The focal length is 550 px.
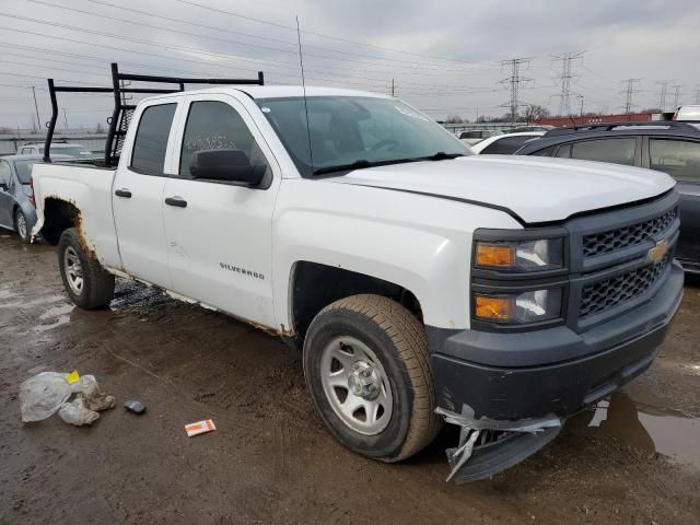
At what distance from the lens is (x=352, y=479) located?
279cm

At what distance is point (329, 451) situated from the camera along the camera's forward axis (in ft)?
9.98

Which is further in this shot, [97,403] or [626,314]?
[97,403]

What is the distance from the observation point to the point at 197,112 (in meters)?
3.85

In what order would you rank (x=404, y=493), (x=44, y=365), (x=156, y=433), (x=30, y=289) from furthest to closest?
(x=30, y=289) → (x=44, y=365) → (x=156, y=433) → (x=404, y=493)

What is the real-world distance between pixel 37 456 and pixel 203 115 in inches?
91.7

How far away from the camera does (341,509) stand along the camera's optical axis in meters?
2.58

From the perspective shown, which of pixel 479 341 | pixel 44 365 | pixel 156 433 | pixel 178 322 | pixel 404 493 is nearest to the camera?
pixel 479 341

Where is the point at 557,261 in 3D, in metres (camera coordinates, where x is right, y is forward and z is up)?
(0.83, 2.22, 0.00)

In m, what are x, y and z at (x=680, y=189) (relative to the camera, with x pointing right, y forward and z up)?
(3.32, 5.56, 0.73)

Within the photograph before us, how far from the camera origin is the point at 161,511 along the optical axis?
2611 millimetres

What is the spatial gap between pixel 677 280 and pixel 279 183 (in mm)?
2268

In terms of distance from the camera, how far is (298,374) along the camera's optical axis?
4.01m

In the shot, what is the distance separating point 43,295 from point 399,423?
17.8ft

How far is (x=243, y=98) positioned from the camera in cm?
348

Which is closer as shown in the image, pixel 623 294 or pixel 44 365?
pixel 623 294

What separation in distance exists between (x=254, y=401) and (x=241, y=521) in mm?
1146

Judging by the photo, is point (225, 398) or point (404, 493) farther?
point (225, 398)

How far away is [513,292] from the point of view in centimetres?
219

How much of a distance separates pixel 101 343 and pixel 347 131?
2.91 metres

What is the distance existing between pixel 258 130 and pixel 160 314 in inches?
116

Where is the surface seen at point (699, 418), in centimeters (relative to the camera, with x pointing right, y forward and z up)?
(208, 330, -93)

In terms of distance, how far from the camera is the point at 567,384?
7.38 feet
